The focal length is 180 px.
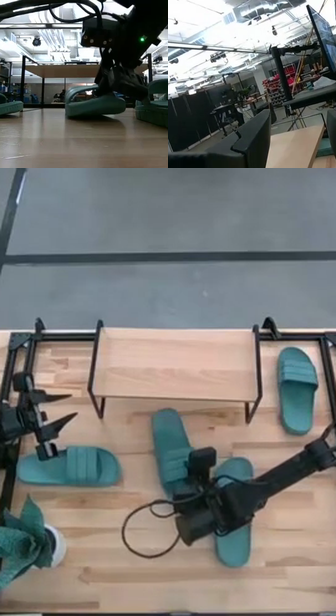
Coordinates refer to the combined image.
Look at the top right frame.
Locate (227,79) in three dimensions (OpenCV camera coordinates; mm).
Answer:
(-633, -107, 4894)

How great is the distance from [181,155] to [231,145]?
0.028 metres

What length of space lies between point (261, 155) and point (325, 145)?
725 mm

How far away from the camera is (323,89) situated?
142.7 cm

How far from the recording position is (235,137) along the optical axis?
0.071 meters

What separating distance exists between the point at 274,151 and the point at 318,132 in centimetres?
14.8

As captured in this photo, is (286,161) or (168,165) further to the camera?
(286,161)

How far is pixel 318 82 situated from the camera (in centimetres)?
154.9

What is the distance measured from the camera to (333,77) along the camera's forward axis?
1518 mm

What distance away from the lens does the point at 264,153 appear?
0.086m

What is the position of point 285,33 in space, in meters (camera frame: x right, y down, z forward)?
(0.906, -1.372, 4.691)

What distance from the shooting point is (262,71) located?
4896mm

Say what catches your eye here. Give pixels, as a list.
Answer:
- monitor (325,38)

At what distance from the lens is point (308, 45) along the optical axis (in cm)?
189.8

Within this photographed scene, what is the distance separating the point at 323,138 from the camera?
0.774 m

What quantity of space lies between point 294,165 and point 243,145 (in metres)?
0.357
